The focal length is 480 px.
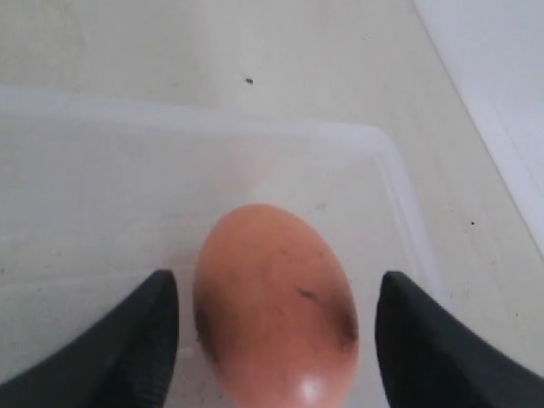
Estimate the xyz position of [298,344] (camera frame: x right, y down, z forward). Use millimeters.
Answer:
(6, 30, 106)

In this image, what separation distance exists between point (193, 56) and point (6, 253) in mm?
102

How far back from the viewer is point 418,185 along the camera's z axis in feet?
0.791

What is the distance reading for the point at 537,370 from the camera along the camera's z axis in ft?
0.770

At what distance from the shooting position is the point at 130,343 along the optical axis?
0.282 ft

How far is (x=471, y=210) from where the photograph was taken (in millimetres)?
257

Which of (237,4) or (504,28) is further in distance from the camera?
(504,28)

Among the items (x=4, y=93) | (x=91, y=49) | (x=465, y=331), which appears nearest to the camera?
(x=465, y=331)

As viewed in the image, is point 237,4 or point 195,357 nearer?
point 195,357

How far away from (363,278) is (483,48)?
0.574 ft

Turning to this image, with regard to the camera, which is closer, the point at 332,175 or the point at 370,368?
the point at 370,368

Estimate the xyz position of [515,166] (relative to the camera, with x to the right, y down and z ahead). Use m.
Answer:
(0.144, -0.022, 0.281)

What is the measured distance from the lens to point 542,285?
0.871ft

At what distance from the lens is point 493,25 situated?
27.5 centimetres

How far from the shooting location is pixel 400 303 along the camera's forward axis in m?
0.102

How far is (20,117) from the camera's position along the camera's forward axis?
146 millimetres

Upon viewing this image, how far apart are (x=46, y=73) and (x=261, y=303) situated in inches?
4.17

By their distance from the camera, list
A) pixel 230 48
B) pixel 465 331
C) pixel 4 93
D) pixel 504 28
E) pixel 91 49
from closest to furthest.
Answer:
pixel 465 331 < pixel 4 93 < pixel 91 49 < pixel 230 48 < pixel 504 28

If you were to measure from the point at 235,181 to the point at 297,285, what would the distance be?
0.249 feet

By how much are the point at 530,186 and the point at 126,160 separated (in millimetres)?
230

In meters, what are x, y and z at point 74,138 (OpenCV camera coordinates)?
(-0.062, -0.021, 0.152)

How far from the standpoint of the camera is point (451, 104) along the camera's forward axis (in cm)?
28.9

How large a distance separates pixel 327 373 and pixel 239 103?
12.1cm
